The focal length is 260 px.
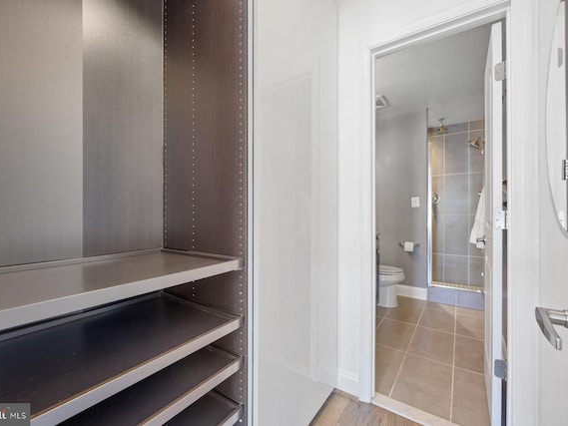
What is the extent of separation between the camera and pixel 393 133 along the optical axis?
360cm

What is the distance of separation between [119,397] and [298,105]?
129cm

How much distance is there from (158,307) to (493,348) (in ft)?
5.30

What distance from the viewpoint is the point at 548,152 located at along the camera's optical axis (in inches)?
40.2

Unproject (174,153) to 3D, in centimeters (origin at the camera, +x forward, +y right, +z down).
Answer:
(121, -51, -28)

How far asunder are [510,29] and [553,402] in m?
1.59

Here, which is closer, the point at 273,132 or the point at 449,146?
the point at 273,132

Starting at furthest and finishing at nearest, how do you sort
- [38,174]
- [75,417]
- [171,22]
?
[171,22] → [38,174] → [75,417]

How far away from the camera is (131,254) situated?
3.67 feet

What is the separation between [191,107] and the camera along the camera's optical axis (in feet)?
3.72

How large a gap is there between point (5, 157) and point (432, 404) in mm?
2287

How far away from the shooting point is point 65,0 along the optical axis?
94cm

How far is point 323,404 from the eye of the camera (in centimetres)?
155

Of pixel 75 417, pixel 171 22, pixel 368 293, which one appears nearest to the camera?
pixel 75 417

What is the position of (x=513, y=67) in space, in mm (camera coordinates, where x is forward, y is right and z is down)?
(1189, 1026, -652)

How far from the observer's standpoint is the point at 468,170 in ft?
11.0

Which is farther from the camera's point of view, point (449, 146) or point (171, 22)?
point (449, 146)

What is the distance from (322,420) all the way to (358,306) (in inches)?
25.1

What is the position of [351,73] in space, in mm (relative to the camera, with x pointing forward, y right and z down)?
(1601, 412, -849)

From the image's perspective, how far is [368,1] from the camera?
60.4 inches

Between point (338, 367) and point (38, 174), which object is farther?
point (338, 367)

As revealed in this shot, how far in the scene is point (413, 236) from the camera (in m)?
3.50

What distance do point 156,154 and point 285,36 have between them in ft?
2.60
